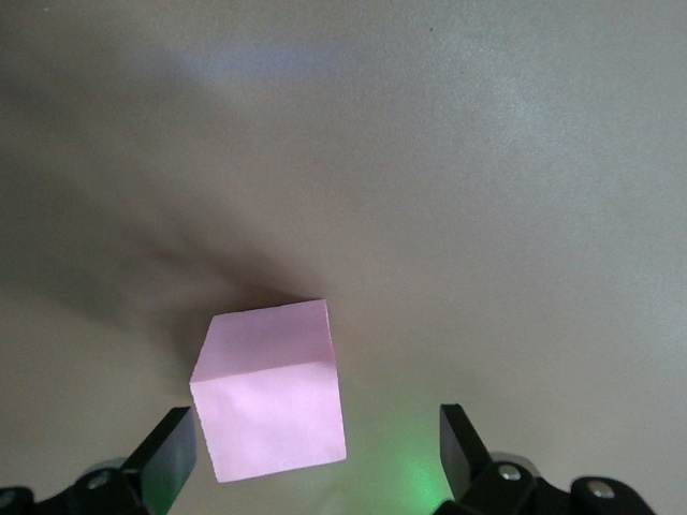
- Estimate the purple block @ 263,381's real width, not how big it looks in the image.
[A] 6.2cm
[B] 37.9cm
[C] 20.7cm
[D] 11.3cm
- [A]
